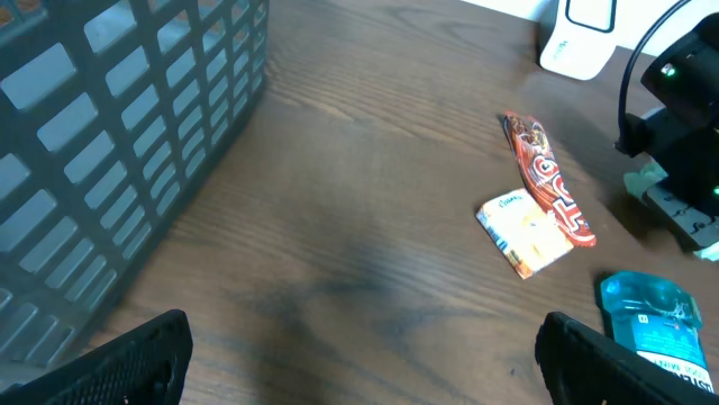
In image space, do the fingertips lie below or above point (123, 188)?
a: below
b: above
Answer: a
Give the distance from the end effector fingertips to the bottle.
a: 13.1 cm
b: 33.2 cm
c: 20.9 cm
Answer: b
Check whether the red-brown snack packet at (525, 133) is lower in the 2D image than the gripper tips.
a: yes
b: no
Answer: b
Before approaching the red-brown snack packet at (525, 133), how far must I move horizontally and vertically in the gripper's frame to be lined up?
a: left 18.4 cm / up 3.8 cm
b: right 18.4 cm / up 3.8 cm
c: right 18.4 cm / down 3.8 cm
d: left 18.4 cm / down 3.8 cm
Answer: c
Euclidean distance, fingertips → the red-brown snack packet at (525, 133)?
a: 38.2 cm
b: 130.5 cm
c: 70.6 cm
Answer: a
